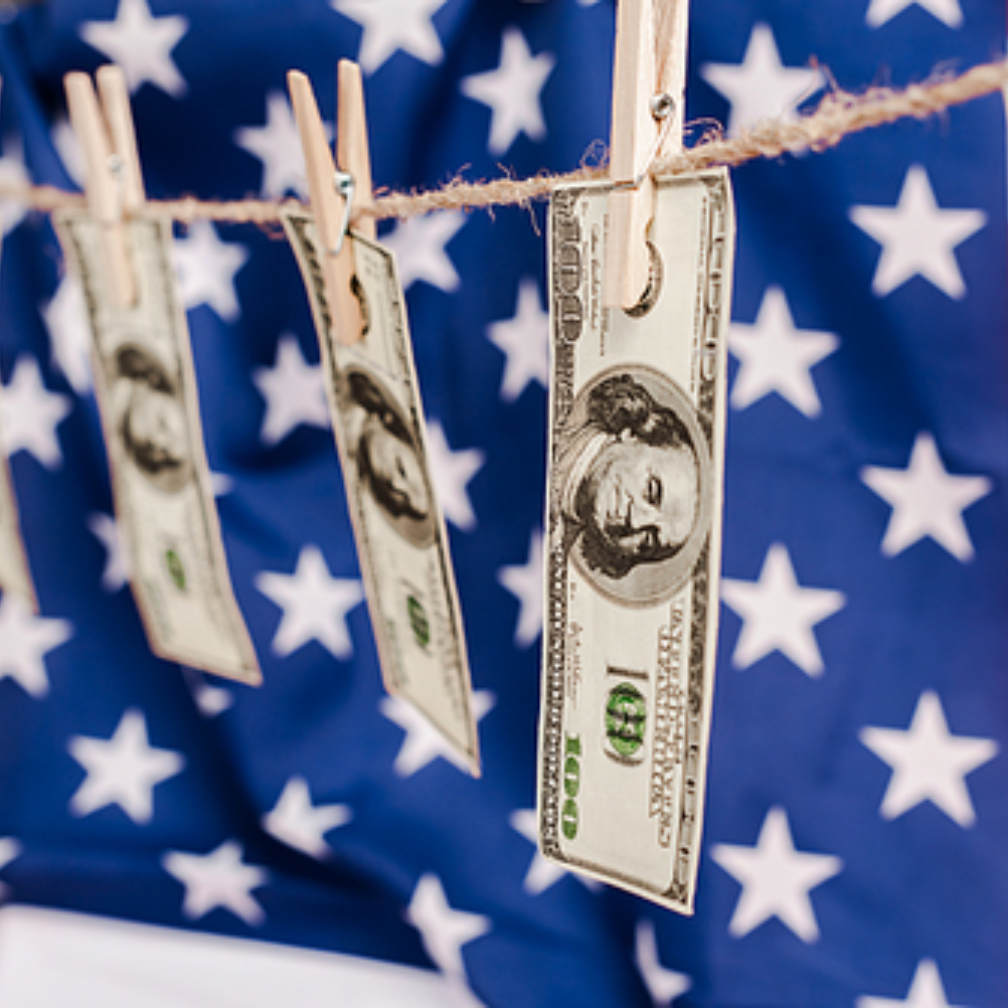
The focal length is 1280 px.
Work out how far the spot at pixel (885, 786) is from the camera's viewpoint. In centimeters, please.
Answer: The depth is 42.4 centimeters.
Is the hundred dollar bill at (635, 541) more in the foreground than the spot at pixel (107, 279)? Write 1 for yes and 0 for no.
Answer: 1
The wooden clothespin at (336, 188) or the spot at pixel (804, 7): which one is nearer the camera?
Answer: The wooden clothespin at (336, 188).
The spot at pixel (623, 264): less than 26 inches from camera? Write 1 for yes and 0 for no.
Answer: 1
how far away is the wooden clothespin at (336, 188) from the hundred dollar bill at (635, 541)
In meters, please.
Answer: About 0.117 meters apart.
